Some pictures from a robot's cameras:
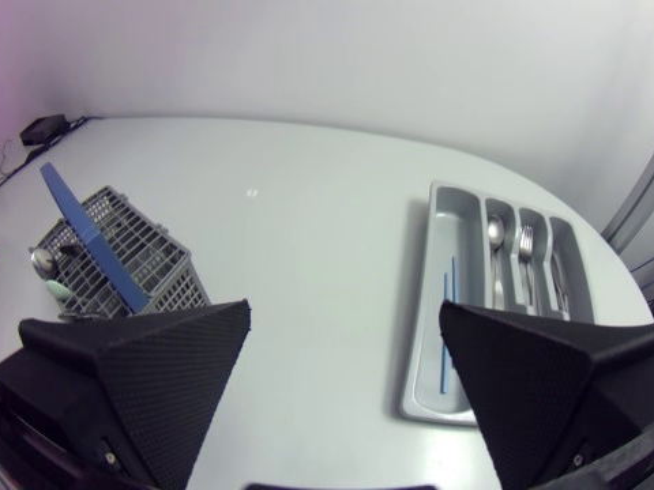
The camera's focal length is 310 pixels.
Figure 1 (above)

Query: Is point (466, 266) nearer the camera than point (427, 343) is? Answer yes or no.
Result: no
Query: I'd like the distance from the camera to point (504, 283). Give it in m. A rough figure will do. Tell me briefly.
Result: Close to 0.41 m.
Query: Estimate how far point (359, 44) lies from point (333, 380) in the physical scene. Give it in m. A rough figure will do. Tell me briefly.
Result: Around 0.61 m.
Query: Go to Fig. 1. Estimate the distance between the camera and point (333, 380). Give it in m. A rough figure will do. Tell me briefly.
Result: Close to 0.33 m.
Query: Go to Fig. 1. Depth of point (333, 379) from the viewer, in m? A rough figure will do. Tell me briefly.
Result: About 0.33 m.
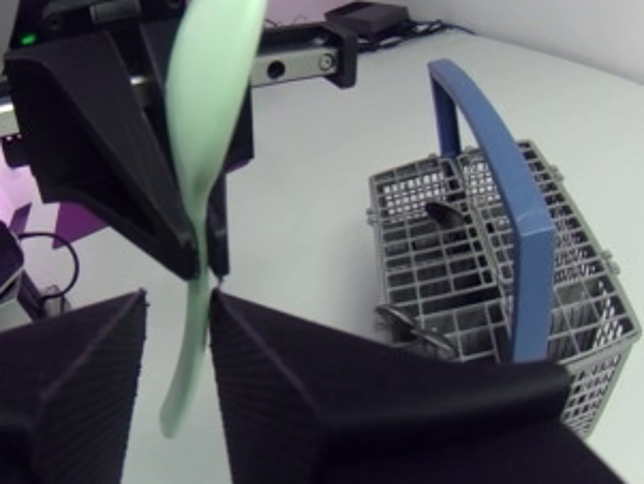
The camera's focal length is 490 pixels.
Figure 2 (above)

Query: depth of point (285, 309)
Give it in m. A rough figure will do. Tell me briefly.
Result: Approximately 0.48 m.
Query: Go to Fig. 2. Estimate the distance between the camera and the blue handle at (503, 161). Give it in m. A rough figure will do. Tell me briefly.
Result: Roughly 0.21 m from the viewpoint.
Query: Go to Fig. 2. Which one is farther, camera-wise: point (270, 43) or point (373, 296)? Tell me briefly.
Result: Probably point (373, 296).
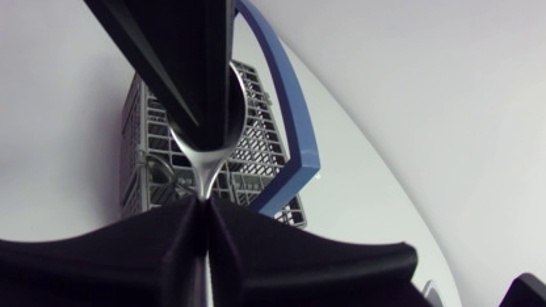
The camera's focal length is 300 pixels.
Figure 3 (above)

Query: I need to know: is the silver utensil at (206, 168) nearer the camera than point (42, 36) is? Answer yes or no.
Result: yes
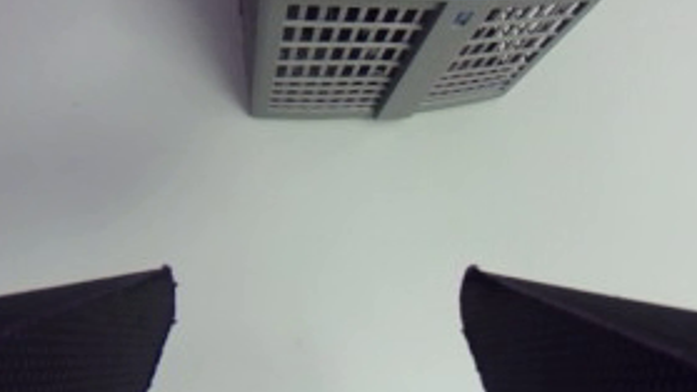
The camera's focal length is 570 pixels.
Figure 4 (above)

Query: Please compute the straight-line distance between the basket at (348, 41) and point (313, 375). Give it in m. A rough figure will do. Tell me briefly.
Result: About 0.15 m, straight-line.
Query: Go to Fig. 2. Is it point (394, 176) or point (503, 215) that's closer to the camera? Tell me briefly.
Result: point (503, 215)
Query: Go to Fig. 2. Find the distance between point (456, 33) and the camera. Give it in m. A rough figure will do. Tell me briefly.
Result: Around 0.98 m.
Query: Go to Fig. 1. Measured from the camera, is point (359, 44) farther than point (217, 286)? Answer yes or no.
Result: yes
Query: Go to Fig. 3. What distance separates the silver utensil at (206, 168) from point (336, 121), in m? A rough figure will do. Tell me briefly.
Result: 0.61 m
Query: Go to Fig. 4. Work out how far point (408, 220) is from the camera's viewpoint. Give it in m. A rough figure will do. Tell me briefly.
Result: That's 0.28 m.
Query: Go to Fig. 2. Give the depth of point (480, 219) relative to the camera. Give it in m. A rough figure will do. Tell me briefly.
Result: About 0.33 m.
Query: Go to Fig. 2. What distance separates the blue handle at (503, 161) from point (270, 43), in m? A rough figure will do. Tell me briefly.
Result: About 0.12 m.
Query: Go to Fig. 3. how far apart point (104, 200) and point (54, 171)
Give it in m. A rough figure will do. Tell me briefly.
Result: Just about 0.07 m.
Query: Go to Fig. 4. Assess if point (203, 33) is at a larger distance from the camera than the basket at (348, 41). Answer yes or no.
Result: yes
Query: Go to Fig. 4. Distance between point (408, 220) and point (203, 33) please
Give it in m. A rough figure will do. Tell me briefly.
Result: My estimate is 0.15 m.
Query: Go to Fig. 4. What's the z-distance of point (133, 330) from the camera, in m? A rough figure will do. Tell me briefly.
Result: Somewhere near 0.09 m.
